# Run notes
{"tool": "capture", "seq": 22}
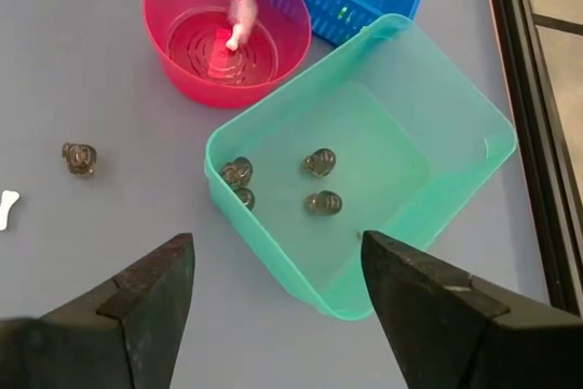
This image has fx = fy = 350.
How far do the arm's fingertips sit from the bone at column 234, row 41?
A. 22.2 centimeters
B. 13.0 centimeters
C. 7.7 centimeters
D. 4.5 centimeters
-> A
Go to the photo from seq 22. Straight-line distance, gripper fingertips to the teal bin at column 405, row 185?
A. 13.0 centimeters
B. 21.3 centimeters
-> B
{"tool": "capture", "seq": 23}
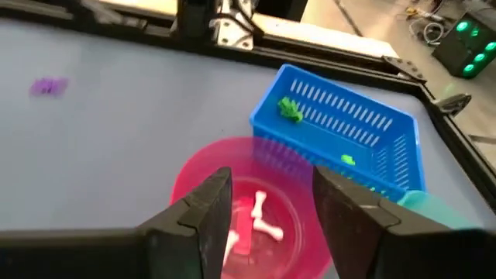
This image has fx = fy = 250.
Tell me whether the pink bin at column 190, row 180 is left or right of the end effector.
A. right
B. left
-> B
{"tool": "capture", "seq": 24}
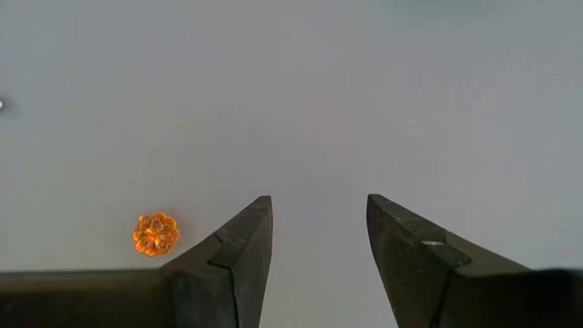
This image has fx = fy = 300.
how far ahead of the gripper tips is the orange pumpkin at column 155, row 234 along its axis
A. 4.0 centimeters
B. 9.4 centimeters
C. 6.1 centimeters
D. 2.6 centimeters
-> A
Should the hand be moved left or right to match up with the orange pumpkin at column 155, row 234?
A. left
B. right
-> A
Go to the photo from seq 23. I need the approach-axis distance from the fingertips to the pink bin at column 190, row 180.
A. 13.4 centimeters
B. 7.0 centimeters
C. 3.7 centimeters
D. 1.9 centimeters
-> B
